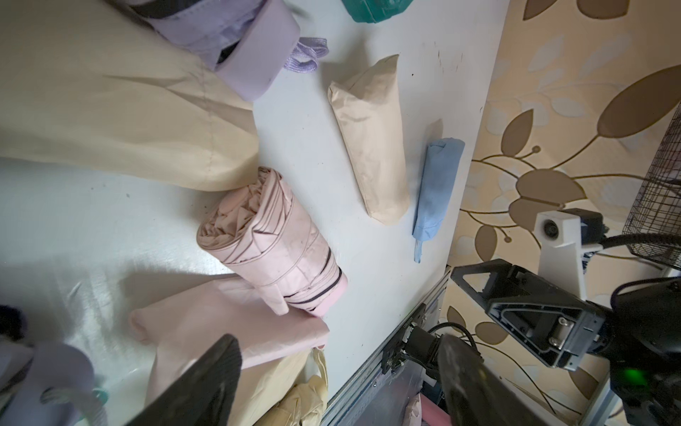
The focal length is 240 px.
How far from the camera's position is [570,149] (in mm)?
548

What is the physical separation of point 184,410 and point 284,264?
0.320 feet

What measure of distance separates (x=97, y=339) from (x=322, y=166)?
0.187 m

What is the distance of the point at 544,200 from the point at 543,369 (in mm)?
447

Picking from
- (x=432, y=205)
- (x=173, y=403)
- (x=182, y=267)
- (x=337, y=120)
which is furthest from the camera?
(x=432, y=205)

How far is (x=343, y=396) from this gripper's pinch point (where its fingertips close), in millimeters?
388

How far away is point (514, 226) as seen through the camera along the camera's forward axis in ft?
2.131

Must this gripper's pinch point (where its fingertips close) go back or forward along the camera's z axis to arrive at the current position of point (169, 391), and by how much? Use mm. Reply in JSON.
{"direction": "back", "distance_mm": 30}

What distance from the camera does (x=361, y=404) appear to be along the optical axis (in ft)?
1.541

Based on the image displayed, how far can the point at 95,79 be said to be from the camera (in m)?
0.092

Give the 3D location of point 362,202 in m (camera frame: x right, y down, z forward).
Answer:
(0.028, -0.012, 0.296)

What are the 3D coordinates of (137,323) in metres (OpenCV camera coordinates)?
(-0.109, 0.056, 0.127)

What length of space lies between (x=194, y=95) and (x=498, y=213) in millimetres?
757

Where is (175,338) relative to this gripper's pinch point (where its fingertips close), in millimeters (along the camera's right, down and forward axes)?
(-87, 12, 29)

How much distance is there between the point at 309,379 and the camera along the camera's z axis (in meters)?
0.278

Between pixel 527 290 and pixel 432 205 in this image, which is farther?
pixel 432 205

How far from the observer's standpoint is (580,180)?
0.546 meters

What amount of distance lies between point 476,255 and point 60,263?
0.833m

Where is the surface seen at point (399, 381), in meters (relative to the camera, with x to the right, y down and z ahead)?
(0.164, 0.433, 0.651)

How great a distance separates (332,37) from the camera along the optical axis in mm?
198

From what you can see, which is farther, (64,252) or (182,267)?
(182,267)

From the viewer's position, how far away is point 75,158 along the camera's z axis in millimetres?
94

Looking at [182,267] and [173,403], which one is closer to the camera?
[173,403]

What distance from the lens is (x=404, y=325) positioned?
1.786 feet

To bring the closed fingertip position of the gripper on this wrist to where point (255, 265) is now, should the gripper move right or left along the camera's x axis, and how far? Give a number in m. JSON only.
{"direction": "left", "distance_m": 0.053}

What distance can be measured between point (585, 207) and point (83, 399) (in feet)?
2.676

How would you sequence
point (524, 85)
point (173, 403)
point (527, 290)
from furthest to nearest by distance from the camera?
point (524, 85), point (527, 290), point (173, 403)
